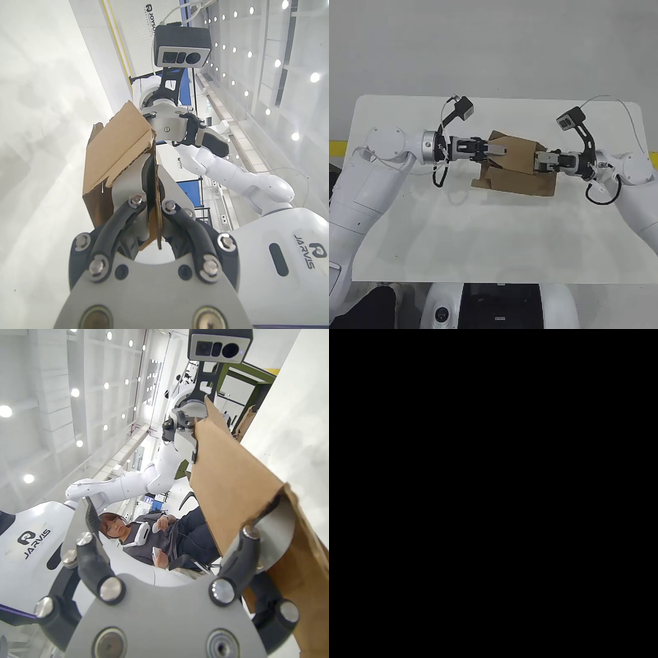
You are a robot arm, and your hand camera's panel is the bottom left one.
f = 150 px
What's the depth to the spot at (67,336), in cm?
331.6 cm
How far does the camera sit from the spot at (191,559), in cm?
83.0 cm
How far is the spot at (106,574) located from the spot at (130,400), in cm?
785.4 cm
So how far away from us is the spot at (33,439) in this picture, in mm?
3828 mm
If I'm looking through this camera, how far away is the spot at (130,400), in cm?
647.4 cm
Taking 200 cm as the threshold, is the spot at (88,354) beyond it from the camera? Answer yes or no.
Yes
